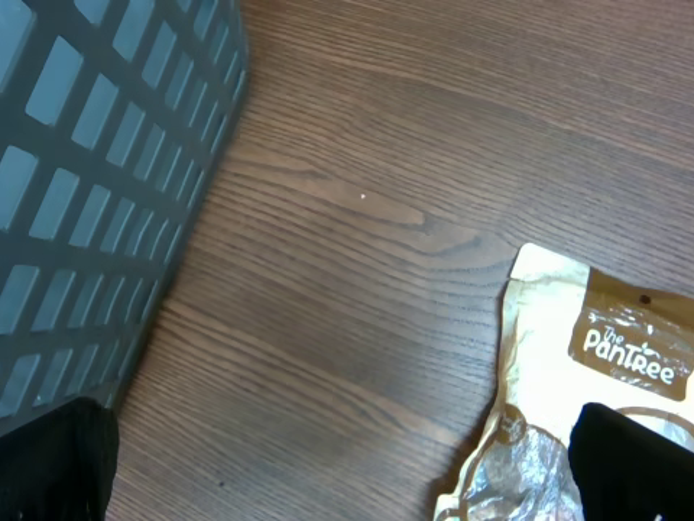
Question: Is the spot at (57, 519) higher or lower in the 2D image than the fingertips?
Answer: Lower.

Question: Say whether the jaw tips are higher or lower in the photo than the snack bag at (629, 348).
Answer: Lower.

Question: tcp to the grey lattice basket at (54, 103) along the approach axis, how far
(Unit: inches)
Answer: 3.5 inches.

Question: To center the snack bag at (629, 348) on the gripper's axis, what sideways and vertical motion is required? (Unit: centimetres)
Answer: 17.4 centimetres to the right, then 9.4 centimetres down.

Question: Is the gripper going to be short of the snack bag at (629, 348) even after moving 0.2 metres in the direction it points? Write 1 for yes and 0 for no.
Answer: 0

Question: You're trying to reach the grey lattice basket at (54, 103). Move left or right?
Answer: Left.

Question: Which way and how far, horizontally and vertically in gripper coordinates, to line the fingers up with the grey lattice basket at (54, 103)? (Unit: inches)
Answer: 3.6 inches to the left, then 2.0 inches up.

